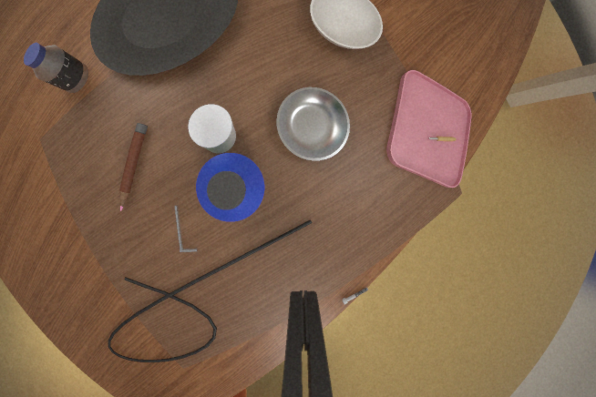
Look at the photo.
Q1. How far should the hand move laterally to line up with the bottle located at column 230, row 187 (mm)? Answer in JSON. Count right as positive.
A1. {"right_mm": -51}

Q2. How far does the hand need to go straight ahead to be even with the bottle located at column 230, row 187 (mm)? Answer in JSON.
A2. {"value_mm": 92}

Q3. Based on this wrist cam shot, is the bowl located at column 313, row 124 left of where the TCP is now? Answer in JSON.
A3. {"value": false}

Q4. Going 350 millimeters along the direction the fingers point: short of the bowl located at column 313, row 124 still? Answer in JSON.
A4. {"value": false}

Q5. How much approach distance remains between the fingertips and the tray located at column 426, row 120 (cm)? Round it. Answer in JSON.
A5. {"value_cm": 28}

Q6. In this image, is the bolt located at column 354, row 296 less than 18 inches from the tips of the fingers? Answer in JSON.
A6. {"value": true}

